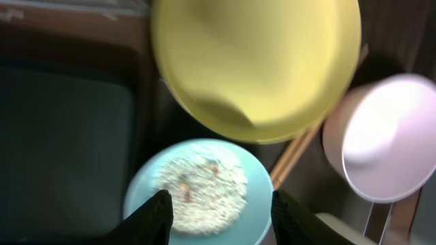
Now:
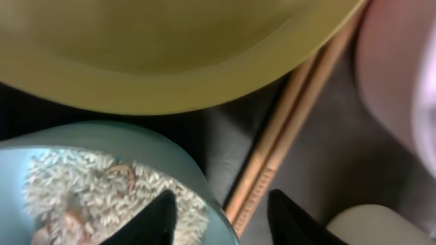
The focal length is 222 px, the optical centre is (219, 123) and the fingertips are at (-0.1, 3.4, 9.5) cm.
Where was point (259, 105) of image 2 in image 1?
[277, 149]
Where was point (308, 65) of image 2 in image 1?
[300, 137]
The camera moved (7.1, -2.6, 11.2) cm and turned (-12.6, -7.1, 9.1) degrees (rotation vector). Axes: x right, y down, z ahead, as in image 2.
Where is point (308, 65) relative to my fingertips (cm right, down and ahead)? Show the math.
Same point in image 1: (300, 137)
Lens distortion: small, but the point shifts too little to triangulate reliably
Estimated depth ~ 10.3 cm
Right of the camera = (x - centre x) * depth / focal length = (308 - 219) * 10.3 / 222 = 4.1 cm
Down from the camera = (y - centre y) * depth / focal length = (65 - 123) * 10.3 / 222 = -2.7 cm
From the fingertips = (right, down, depth) - fingertips = (4.1, -2.7, 10.3) - (-0.1, 3.4, 9.5) = (4.2, -6.1, 0.8) cm
Between the fingers? no
